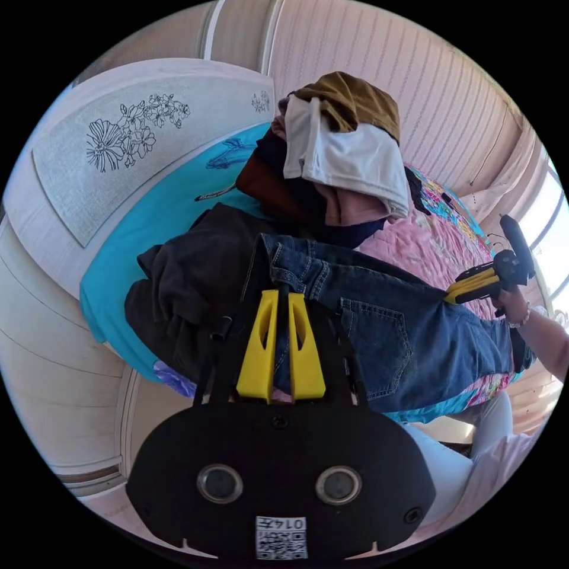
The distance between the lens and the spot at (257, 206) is 0.419 meters.
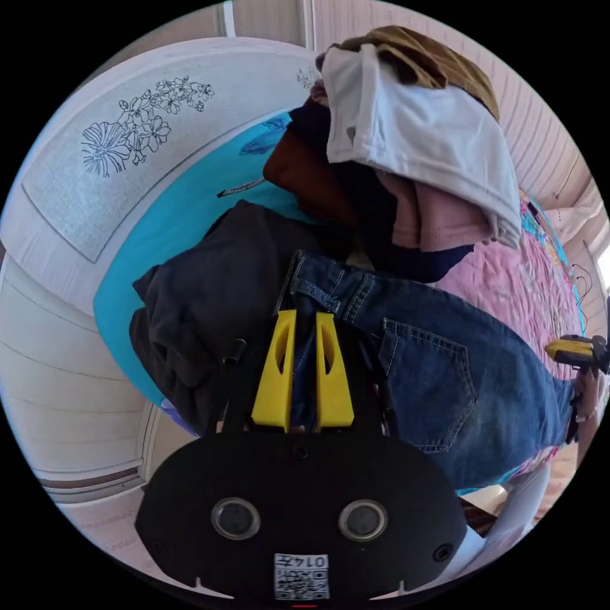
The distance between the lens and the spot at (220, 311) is 0.201 meters.
